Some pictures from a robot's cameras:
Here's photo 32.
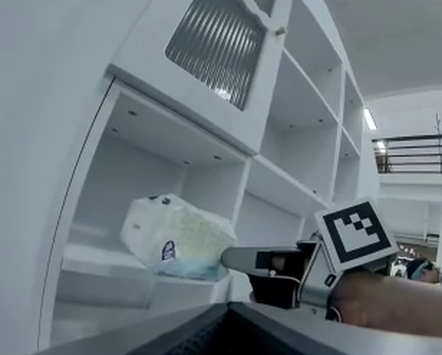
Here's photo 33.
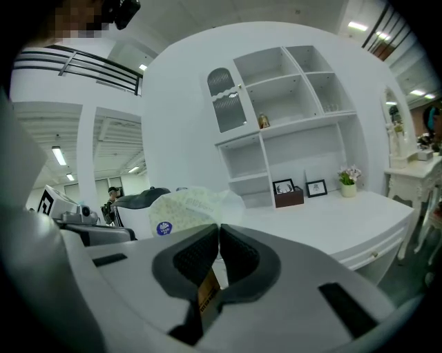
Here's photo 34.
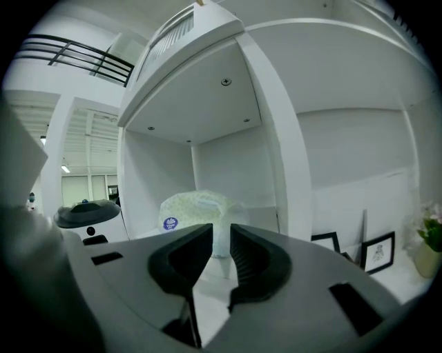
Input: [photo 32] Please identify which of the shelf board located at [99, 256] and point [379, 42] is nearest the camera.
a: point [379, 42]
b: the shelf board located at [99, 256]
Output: b
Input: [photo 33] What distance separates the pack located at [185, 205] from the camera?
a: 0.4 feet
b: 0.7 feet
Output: a
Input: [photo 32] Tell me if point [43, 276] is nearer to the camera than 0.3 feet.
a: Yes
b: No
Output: b
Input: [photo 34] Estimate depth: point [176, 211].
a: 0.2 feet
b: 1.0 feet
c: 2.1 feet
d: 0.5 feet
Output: d
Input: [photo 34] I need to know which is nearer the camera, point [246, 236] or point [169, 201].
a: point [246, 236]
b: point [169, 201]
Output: a
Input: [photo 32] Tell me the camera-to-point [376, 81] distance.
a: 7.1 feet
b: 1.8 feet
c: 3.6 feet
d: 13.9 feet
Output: d
